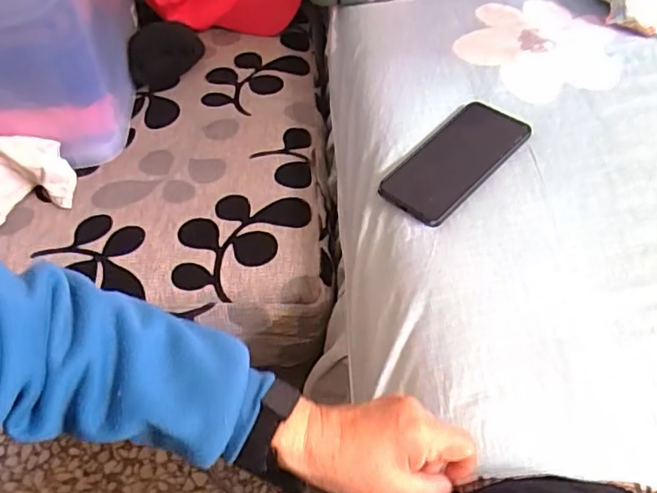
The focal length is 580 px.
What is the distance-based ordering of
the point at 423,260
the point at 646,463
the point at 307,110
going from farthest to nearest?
the point at 307,110, the point at 423,260, the point at 646,463

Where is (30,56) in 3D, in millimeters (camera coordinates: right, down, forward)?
(-347, -221, 677)

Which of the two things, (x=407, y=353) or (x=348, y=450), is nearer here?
(x=348, y=450)

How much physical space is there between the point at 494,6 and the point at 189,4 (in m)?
0.461

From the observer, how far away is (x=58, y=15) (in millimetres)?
659

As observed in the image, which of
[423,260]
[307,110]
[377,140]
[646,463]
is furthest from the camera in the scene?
[307,110]

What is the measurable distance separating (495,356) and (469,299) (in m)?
0.056

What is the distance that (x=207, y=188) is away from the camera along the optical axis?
28.14 inches

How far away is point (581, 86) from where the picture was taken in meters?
0.672

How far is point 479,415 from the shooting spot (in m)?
0.449

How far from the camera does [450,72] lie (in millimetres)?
679

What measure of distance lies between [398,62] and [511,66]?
5.22 inches

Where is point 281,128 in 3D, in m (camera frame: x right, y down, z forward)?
(-0.064, -0.160, 0.790)

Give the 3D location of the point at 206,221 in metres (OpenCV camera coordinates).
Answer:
(-0.144, -0.029, 0.685)

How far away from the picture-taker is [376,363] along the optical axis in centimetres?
53.0

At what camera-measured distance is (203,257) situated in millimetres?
658

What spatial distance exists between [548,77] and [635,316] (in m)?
0.317

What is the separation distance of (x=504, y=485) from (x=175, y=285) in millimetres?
398

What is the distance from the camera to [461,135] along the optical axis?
2.040ft

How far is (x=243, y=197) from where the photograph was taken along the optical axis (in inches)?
27.90

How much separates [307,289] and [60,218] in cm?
31.7

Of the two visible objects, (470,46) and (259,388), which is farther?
(470,46)

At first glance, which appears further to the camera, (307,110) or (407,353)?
(307,110)
